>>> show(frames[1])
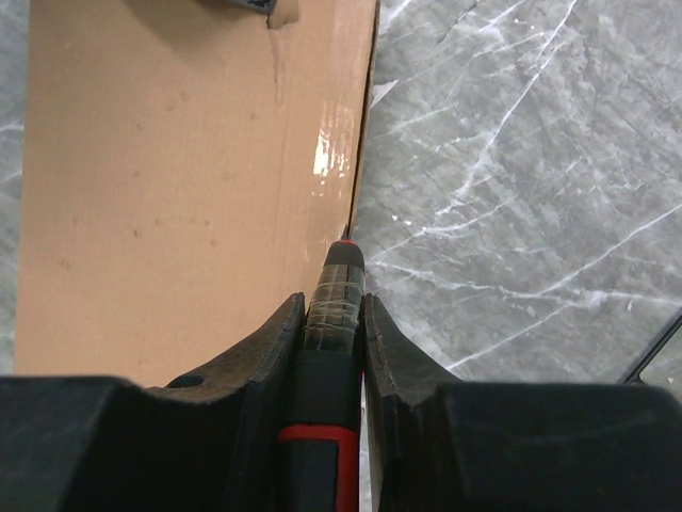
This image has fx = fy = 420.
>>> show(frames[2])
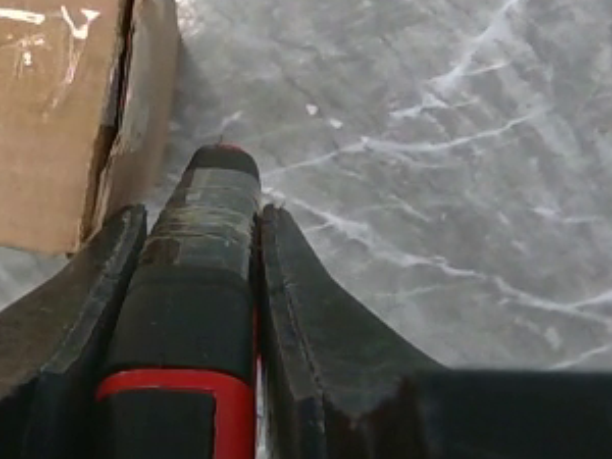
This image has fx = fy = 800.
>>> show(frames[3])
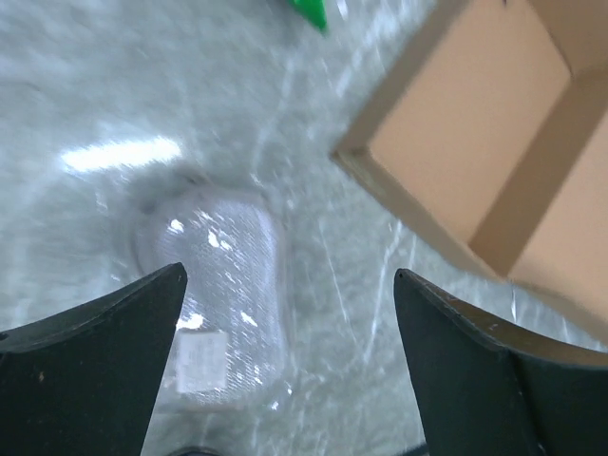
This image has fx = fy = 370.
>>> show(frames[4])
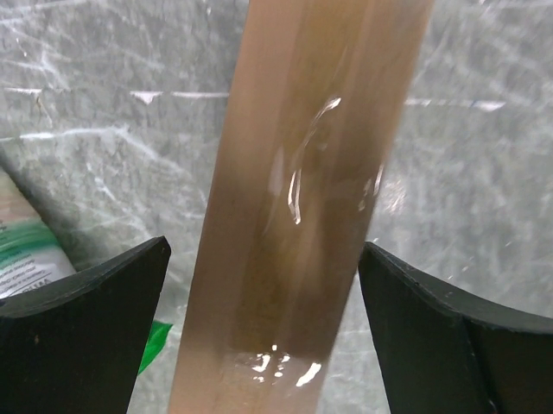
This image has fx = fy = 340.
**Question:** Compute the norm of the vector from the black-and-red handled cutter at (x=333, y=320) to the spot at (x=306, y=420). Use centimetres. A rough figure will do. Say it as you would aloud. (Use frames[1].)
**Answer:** four centimetres

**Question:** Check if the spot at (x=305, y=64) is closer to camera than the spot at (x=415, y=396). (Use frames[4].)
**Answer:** no

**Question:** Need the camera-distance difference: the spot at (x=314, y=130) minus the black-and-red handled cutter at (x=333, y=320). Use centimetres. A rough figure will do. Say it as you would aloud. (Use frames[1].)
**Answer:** eleven centimetres

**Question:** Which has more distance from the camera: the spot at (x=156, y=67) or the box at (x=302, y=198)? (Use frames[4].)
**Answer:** the spot at (x=156, y=67)

